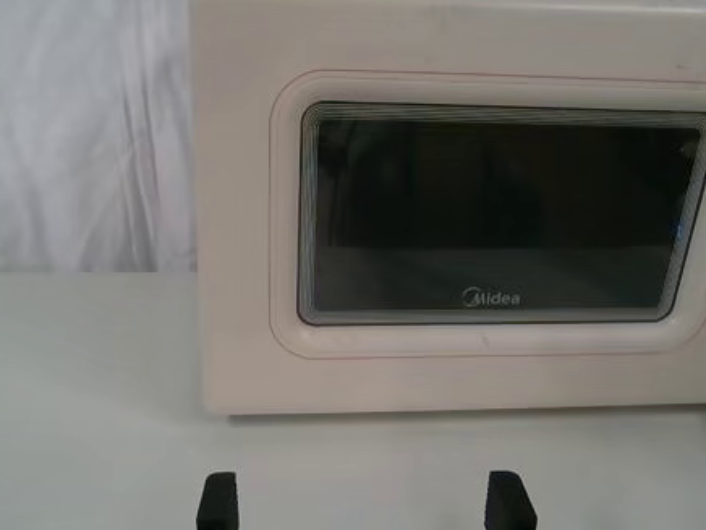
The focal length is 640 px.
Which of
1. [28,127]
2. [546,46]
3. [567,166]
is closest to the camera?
[546,46]

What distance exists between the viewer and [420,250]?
0.362 metres

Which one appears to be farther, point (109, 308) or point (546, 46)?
point (109, 308)

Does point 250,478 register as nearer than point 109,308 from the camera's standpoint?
Yes

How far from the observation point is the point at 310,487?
35.1cm

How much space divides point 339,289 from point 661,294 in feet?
0.641

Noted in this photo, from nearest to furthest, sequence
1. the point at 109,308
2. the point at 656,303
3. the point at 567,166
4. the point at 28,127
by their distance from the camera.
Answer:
the point at 567,166, the point at 656,303, the point at 109,308, the point at 28,127

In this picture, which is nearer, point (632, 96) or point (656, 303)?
point (632, 96)

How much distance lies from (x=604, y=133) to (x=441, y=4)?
115 mm

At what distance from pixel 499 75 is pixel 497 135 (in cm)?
3.2

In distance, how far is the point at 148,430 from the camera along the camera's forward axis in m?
0.392

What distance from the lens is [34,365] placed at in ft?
1.491

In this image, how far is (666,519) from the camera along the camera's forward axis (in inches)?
13.40

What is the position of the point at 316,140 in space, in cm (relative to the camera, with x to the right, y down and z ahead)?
(-1.9, -6.4, 32.8)

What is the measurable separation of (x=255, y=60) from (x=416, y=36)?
7.8cm

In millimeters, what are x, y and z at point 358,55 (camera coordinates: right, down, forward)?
(3, -100, 310)

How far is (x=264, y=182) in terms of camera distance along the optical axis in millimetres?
329

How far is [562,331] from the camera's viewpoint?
0.391 metres

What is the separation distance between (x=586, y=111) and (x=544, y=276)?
96 mm

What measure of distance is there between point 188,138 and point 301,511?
44.6 centimetres

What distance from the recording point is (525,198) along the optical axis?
35.8 centimetres

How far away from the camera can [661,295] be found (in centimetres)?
39.3

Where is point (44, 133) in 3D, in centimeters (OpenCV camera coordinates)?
(-31.4, -13.4, 64.0)
